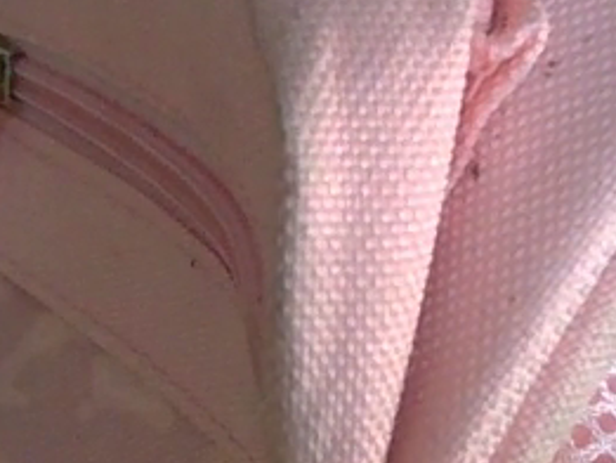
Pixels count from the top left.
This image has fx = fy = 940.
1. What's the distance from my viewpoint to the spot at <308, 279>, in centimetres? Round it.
The spot at <308, 279> sits about 7cm away.
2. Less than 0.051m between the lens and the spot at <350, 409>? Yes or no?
no
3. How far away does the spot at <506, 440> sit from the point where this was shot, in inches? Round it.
Close to 3in.
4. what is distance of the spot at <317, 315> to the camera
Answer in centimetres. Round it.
The spot at <317, 315> sits about 7cm away.
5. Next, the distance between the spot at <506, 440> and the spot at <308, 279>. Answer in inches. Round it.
It comes to 1in.
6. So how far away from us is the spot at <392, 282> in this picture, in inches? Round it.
Somewhere near 3in.
